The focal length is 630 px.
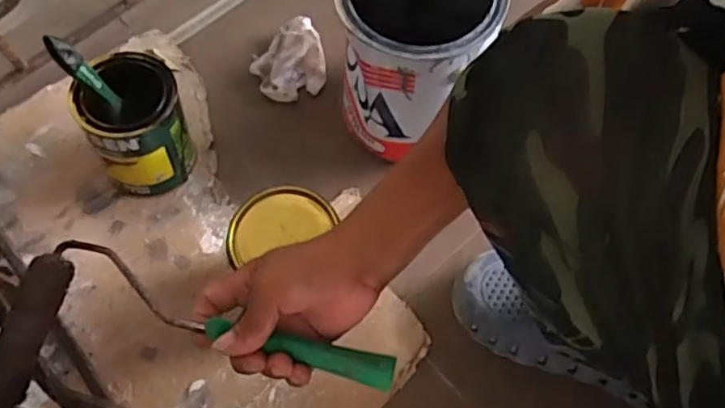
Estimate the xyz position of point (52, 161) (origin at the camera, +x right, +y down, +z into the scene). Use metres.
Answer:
(-0.369, -0.051, 0.748)

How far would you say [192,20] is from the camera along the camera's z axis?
847 mm

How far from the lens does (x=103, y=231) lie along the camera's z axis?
695mm

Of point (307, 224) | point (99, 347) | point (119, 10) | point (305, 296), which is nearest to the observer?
point (305, 296)

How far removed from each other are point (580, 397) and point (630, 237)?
40.2 centimetres

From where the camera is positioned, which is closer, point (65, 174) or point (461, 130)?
point (461, 130)

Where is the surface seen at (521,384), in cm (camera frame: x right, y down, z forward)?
(16.4, 18.5, 64.9)

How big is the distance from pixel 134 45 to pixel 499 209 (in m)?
0.664

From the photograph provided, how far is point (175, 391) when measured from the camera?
0.633 meters

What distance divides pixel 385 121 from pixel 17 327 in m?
0.400

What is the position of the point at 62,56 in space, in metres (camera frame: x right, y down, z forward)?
(-0.292, -0.143, 0.609)

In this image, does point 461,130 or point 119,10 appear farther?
point 119,10

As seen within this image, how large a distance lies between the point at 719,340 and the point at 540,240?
107 millimetres

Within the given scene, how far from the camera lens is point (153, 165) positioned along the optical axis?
0.686m

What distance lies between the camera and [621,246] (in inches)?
11.27

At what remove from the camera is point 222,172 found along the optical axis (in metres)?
0.747

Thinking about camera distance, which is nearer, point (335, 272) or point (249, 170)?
point (335, 272)

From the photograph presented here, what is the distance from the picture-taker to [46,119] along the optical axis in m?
0.771

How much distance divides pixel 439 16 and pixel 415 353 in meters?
0.392

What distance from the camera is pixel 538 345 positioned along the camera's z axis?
62.7 centimetres

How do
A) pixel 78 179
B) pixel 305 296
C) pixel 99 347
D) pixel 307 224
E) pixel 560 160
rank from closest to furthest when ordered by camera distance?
pixel 560 160
pixel 305 296
pixel 307 224
pixel 99 347
pixel 78 179

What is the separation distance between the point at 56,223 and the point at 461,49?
48.5cm

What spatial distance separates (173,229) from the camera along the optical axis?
716 mm
